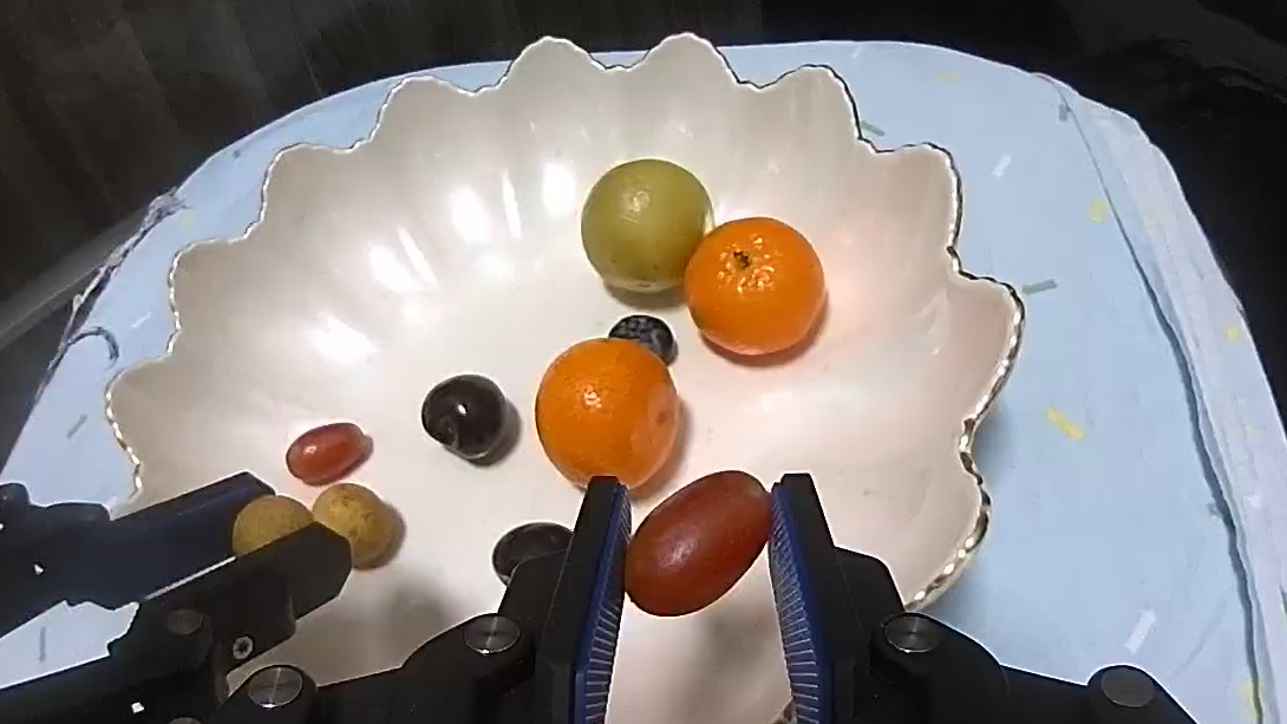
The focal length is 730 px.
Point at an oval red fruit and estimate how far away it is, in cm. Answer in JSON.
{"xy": [322, 454], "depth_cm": 22.4}
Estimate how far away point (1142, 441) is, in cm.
20.8
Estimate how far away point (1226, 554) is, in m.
0.174
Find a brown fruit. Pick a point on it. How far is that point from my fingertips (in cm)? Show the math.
Where the fingertips would meet: pixel (699, 503), depth ≈ 12.9 cm
Brown fruit: pixel (710, 528), depth ≈ 11.0 cm
Forward = object depth − fingertip depth = 11.0 − 12.9 = -1.9 cm
Right of the fingertips ≈ 0.1 cm
Down from the fingertips ≈ -0.1 cm
Total distance = √(forward² + right² + down²) = √((-1.9)² + 0.1² + (-0.1)²) = 1.9 cm
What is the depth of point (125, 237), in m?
0.471
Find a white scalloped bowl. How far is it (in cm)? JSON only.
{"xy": [415, 256], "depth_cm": 29.4}
